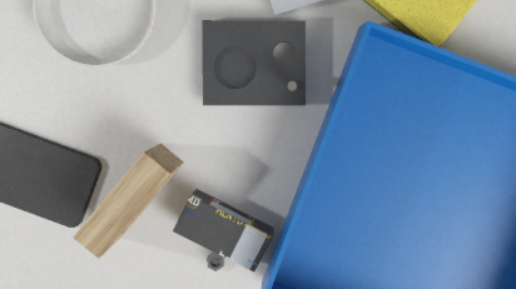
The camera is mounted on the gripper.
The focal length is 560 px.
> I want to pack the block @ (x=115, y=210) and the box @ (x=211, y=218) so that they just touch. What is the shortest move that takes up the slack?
Roughly 25 mm.
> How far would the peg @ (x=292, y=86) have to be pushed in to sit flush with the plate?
Roughly 45 mm.
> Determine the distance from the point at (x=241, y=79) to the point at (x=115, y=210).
Roughly 161 mm.
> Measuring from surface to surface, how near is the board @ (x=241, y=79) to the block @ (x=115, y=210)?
Roughly 57 mm.
